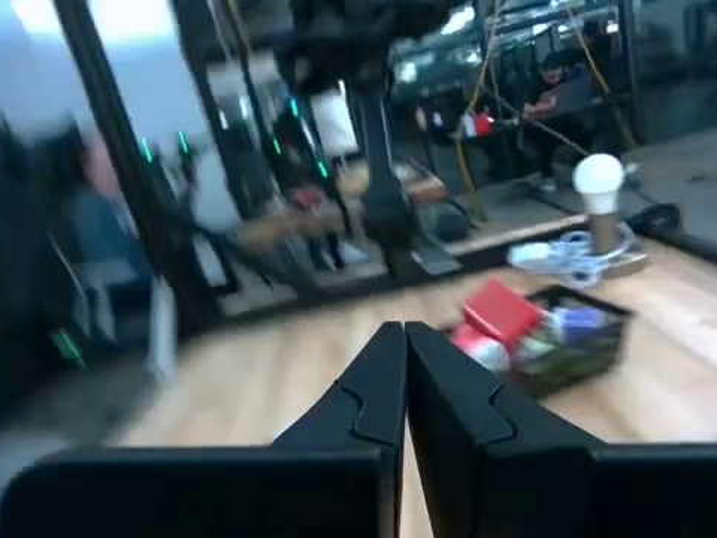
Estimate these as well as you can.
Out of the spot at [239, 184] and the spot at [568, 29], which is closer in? spot at [239, 184]
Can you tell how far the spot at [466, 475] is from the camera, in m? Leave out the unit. 0.06
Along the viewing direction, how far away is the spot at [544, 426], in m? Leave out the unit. 0.06
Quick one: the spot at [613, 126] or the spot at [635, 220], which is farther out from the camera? spot at [613, 126]
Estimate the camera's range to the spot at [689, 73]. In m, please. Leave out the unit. 3.91
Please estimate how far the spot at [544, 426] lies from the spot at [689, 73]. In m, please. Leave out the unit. 4.97
